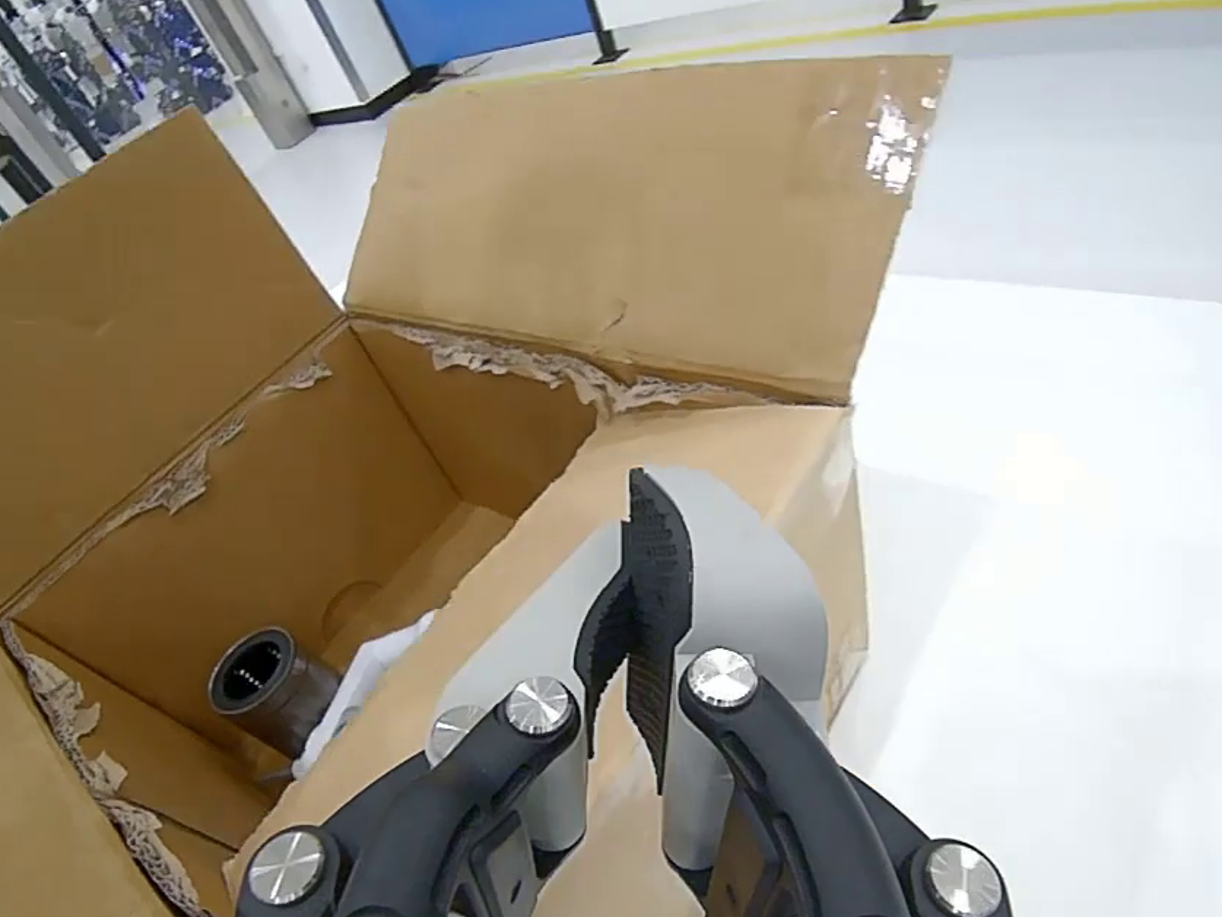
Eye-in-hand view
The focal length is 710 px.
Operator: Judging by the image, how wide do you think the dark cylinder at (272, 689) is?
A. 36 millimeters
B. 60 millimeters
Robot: B. 60 millimeters
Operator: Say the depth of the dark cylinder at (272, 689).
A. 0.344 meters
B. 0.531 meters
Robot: A. 0.344 meters
